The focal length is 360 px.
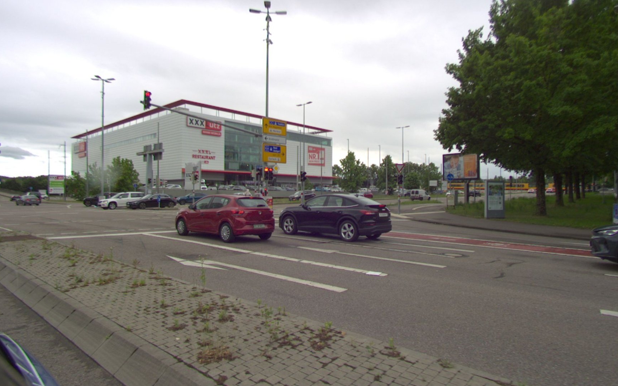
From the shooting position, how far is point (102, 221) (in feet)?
60.3

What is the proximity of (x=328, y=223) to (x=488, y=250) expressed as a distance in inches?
199

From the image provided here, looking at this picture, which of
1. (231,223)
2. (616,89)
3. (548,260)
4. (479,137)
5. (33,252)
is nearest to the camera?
(33,252)

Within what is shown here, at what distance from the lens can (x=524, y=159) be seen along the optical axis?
23.0m

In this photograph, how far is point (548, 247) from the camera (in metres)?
11.5

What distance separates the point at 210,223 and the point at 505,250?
9.09 metres

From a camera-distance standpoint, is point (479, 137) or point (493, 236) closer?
point (493, 236)

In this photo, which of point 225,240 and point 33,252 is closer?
point 33,252

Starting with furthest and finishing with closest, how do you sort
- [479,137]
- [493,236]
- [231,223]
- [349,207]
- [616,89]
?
[479,137] > [616,89] > [493,236] > [349,207] > [231,223]

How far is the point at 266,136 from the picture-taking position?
76.2ft

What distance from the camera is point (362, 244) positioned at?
11.4 meters

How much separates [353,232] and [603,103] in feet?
52.6

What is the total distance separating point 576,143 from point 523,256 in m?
12.9

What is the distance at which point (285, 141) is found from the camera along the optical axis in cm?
2419

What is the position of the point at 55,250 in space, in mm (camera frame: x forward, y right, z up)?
(7636, -5357, -1173)

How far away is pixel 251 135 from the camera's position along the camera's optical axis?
75.4 ft

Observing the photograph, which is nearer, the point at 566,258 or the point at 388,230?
the point at 566,258

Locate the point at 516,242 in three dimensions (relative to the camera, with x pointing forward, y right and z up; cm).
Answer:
(1285, 748, -174)

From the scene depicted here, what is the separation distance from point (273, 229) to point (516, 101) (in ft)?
68.3

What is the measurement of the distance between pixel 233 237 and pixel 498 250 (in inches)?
309

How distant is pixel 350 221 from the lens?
1208cm

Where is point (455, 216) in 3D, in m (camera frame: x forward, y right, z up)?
(24.53, 10.07, -1.57)

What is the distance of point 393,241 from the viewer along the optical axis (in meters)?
12.3
